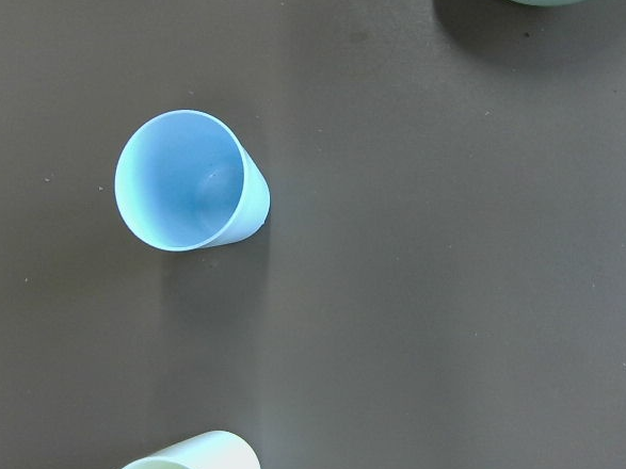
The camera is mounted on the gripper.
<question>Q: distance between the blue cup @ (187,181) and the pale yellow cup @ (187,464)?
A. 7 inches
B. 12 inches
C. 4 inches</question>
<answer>A. 7 inches</answer>
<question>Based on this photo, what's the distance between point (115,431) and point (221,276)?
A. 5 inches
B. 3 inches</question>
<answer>A. 5 inches</answer>
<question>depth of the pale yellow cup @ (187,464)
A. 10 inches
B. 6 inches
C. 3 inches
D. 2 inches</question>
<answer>A. 10 inches</answer>
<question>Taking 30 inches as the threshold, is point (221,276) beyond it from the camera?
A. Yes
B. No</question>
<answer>B. No</answer>
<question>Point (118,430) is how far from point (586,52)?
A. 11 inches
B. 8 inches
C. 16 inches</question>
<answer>C. 16 inches</answer>
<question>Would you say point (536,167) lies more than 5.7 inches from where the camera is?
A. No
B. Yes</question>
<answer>B. Yes</answer>
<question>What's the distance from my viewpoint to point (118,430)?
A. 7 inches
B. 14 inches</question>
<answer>B. 14 inches</answer>
